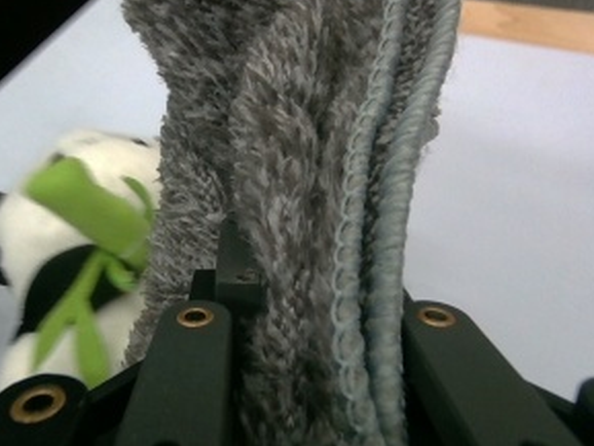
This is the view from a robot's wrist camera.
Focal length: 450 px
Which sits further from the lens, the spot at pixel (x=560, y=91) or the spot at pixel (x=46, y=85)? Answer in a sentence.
Measured from the camera, the farther of the spot at pixel (x=46, y=85) and the spot at pixel (x=560, y=91) is the spot at pixel (x=46, y=85).
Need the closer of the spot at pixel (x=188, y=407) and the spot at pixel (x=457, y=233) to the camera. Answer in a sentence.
Measured from the camera, the closer of the spot at pixel (x=188, y=407) and the spot at pixel (x=457, y=233) is the spot at pixel (x=188, y=407).
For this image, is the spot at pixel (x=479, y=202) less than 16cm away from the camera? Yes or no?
no
